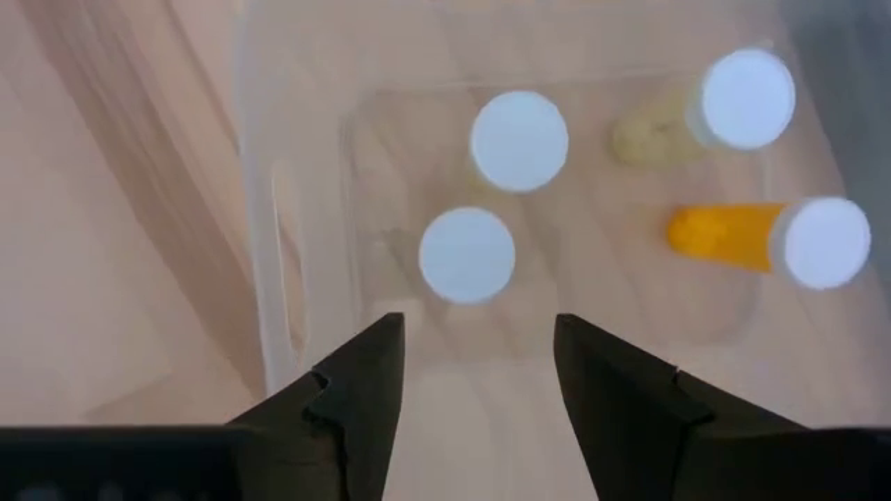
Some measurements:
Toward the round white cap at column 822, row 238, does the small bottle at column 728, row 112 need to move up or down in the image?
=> down
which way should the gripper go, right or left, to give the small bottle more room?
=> left
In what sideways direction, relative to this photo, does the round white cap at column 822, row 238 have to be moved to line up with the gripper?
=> left
